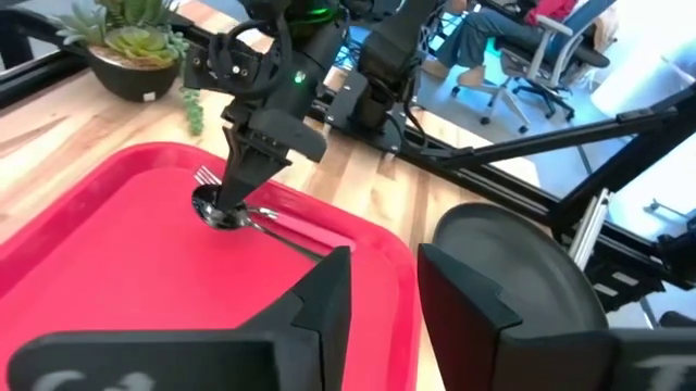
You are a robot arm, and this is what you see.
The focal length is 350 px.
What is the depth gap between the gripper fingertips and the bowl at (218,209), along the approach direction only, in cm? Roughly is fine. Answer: 20 cm or so.
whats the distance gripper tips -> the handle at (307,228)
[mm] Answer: I'd put it at 297 mm.
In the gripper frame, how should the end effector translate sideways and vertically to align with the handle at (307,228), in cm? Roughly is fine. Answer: Move 6 cm left and 11 cm down.
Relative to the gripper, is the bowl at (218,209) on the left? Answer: Yes
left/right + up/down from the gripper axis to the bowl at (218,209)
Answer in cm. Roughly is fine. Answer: Go 13 cm left and 6 cm down.
